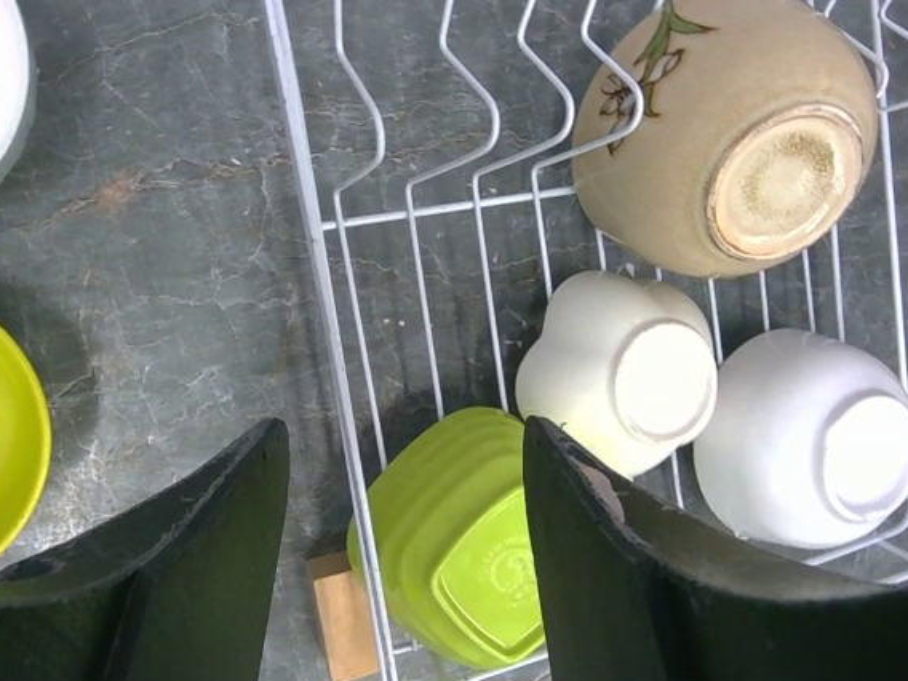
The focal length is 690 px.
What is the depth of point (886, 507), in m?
0.313
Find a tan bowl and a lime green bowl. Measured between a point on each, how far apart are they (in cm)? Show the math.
Tan bowl: pixel (721, 130), depth ≈ 23.5 cm
Lime green bowl: pixel (450, 545), depth ≈ 25.8 cm
Offset across the image ≈ 17.4 cm
Depth offset = 25.8 − 23.5 = 2.3 cm
Total distance = √(offset across the image² + depth offset²) = √(17.4² + 2.3²) = 17.6 cm
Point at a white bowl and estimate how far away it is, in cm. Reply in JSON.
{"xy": [619, 370], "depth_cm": 28.0}
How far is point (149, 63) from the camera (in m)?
0.285
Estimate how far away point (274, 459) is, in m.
0.132
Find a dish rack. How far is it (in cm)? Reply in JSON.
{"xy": [326, 301], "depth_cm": 30.5}
